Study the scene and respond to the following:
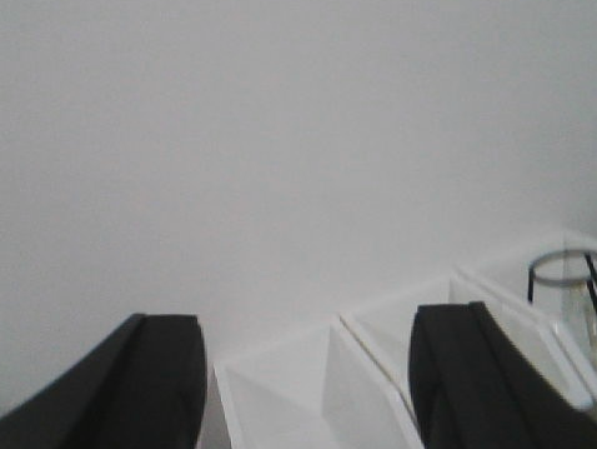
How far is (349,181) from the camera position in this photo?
705mm

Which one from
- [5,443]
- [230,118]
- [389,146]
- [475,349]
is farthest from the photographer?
[389,146]

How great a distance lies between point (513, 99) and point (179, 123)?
39.7cm

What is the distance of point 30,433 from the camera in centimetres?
7.8

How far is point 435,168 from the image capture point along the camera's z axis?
0.73 m

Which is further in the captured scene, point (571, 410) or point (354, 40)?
point (354, 40)

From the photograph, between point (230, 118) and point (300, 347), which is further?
point (300, 347)

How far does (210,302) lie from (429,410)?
1.986ft

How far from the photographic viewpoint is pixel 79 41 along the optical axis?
23.83 inches

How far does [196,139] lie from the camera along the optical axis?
652 mm

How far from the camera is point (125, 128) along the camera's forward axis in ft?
2.08

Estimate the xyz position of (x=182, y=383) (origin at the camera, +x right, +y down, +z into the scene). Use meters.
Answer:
(-0.019, 0.025, 0.101)

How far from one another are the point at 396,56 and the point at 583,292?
321 mm

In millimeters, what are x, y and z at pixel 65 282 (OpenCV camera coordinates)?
(-243, 60, 652)

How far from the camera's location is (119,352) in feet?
0.33

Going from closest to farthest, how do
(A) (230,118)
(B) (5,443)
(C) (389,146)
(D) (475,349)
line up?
(B) (5,443), (D) (475,349), (A) (230,118), (C) (389,146)

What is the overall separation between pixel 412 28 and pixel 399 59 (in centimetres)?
3.8

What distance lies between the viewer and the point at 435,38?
0.69 meters

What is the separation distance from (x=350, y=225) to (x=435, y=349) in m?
0.62

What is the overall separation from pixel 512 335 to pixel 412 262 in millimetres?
158

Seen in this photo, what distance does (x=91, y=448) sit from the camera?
8.1 cm

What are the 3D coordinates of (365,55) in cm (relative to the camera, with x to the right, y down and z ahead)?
(7.4, -18.8, 67.7)

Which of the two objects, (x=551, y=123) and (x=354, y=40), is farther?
(x=551, y=123)
